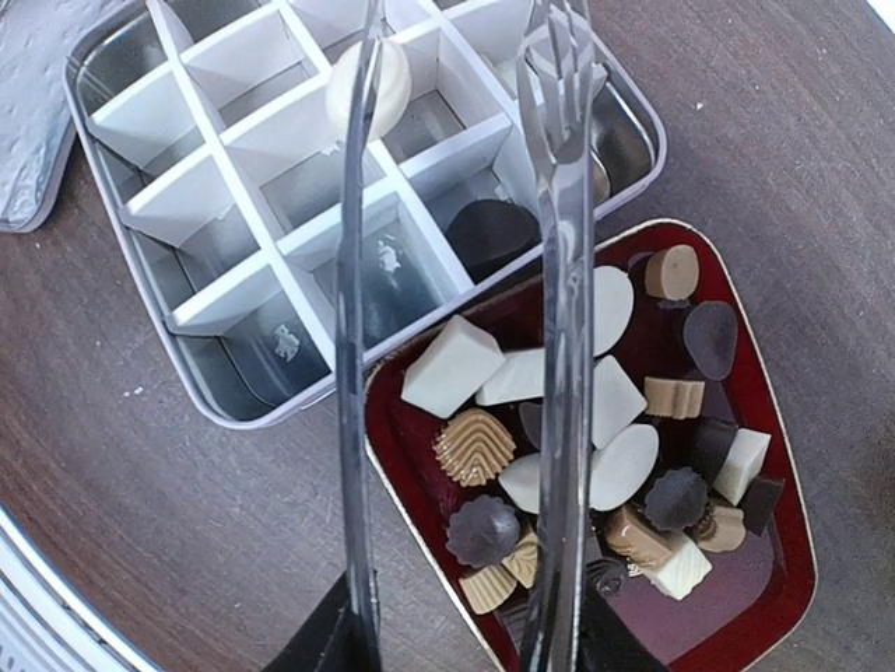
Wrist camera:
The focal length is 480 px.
> If the red tray @ (757, 594) were pushed sideways toward the image's nearest edge, would it go left or right? Answer in JSON.
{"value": "right"}
> Sliding the camera sideways to centre the red tray @ (757, 594), which way should it move, right or left? Answer in JSON.
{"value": "right"}
